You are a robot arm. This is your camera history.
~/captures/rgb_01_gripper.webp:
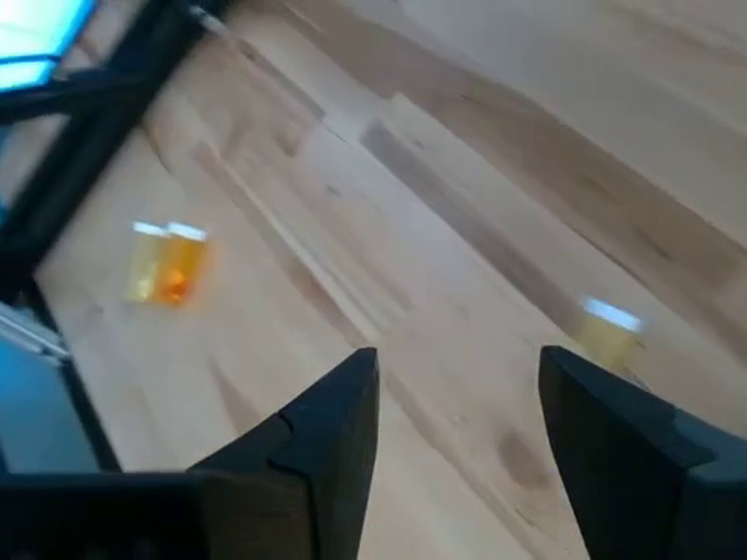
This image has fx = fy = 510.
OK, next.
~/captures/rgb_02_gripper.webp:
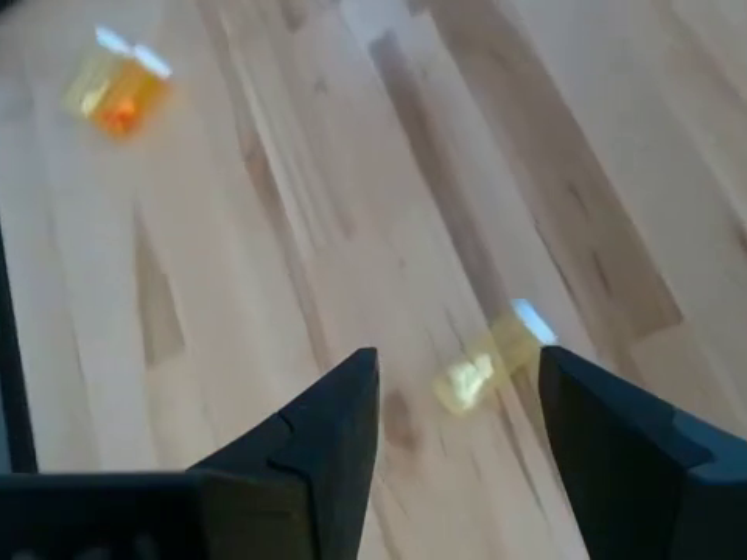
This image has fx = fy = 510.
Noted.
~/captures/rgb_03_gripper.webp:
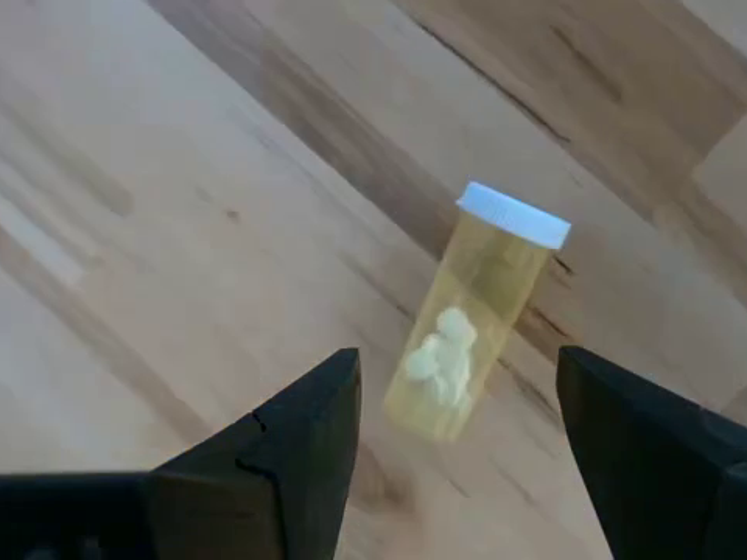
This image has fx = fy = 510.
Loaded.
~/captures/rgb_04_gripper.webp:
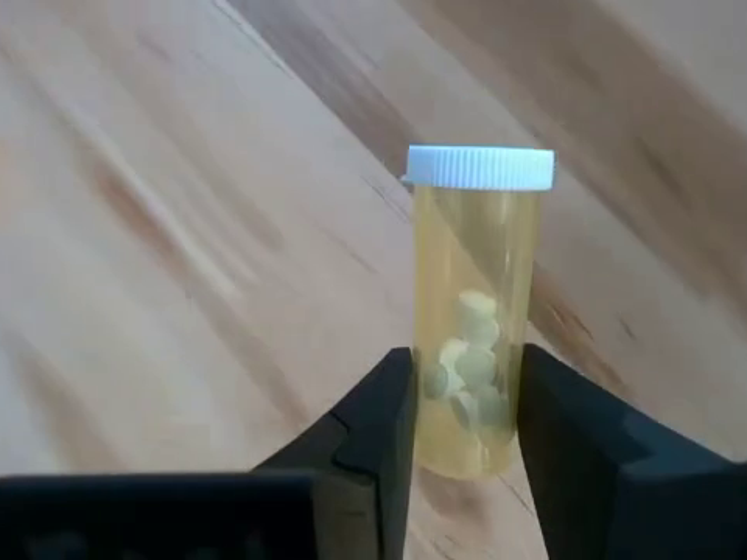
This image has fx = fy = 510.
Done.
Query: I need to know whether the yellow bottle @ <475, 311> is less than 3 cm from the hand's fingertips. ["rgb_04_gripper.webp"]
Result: Yes.
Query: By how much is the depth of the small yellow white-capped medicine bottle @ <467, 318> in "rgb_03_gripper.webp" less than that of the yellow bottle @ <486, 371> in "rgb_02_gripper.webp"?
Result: 11.8 cm.
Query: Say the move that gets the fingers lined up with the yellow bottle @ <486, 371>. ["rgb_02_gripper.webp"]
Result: 2.3 cm right, 7.7 cm down.
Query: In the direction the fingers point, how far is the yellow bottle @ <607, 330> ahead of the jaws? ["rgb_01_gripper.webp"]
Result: 13.2 cm.
